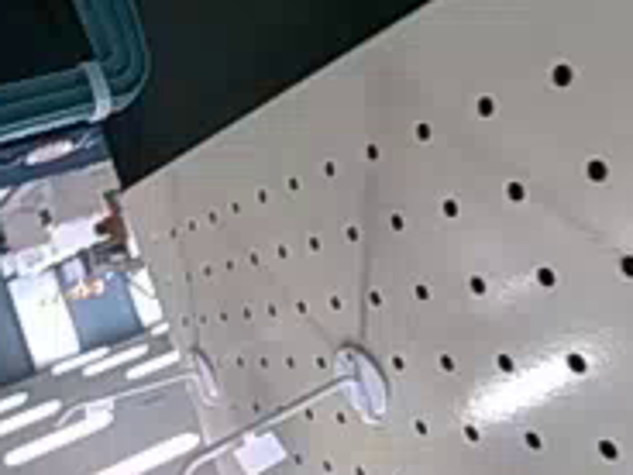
distance from camera to the spot at (77, 101)	206 mm
the spot at (349, 115) depth estimate	305 mm
the spot at (583, 321) depth value	250 mm
distance camera to the spot at (503, 70)	243 mm
